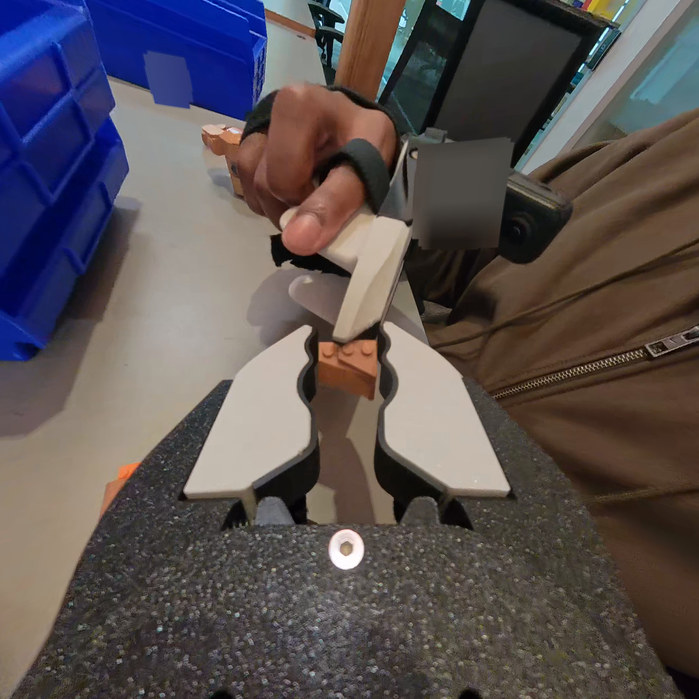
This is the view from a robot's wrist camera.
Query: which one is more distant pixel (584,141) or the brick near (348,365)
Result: Pixel (584,141).
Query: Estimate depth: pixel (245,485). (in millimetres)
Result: 64 mm.
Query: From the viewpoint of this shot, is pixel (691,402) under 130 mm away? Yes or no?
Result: No.
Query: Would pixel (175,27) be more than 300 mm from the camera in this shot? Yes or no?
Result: Yes.
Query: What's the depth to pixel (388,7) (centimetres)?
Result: 113.0 cm.
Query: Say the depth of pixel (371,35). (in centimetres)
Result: 118.8 cm.
